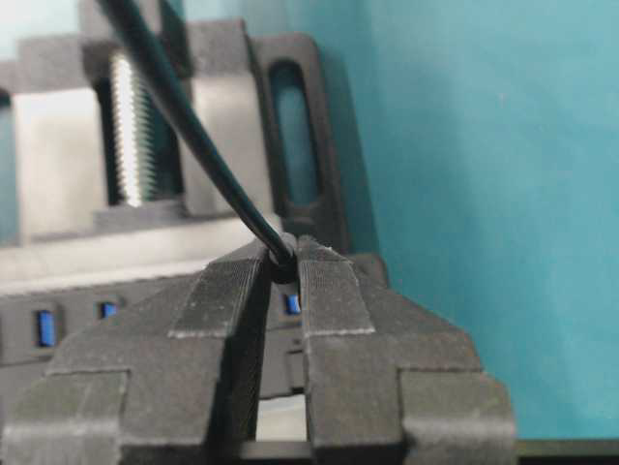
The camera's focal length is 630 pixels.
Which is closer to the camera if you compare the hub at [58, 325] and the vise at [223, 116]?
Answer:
the hub
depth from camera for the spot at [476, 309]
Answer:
28 cm
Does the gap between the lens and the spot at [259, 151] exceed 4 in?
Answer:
yes
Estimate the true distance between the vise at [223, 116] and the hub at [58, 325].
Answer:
11 cm
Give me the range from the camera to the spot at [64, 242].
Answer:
22 cm
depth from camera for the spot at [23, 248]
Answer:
22 cm
